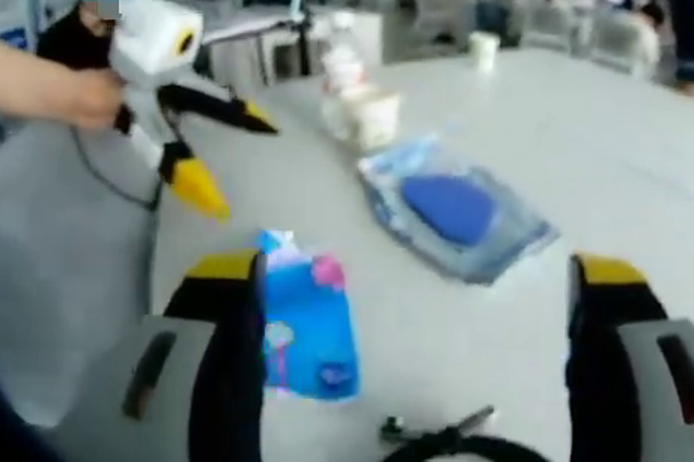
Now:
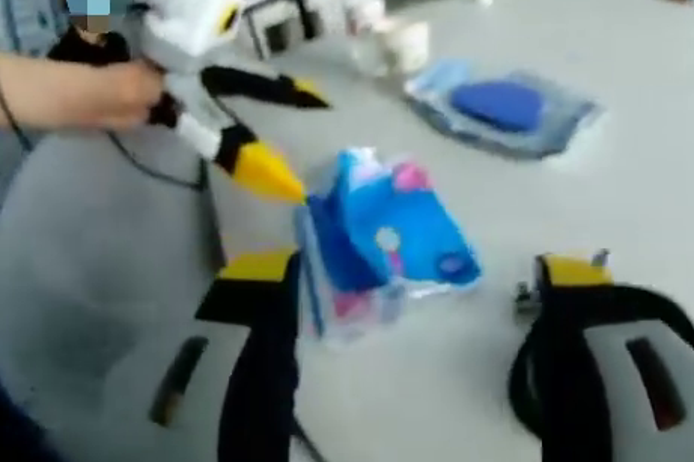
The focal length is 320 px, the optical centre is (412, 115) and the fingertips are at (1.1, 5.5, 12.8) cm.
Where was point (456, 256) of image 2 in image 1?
[341, 368]
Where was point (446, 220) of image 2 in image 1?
[346, 326]
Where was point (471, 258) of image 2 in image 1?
[356, 373]
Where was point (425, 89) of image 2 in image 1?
[380, 170]
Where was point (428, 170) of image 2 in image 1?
[346, 269]
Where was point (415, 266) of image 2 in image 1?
[297, 368]
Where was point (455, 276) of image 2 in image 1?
[330, 388]
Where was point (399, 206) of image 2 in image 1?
[307, 299]
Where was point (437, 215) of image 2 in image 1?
[339, 319]
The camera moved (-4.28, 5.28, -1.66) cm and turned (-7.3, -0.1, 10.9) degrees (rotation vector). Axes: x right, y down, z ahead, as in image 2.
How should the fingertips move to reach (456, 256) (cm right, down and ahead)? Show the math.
Same point in image 1: (341, 368)
Lens distortion: too large to triangulate
Depth by eye ≈ 17.9 cm
Right of the camera ≈ 2.7 cm
Down from the camera ≈ 8.5 cm
Offset = (right, down, depth) - fingertips = (2.7, 8.5, 17.9) - (1.1, 5.5, 12.8) = (1.6, 3.0, 5.1) cm
Between the fingers? no
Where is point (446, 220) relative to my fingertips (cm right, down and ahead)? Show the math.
Same point in image 1: (346, 326)
Lens distortion: too large to triangulate
Depth by eye ≈ 21.2 cm
Right of the camera ≈ 2.4 cm
Down from the camera ≈ 7.2 cm
Offset = (right, down, depth) - fingertips = (2.4, 7.2, 21.2) - (1.1, 5.5, 12.8) = (1.3, 1.7, 8.4) cm
Between the fingers? no
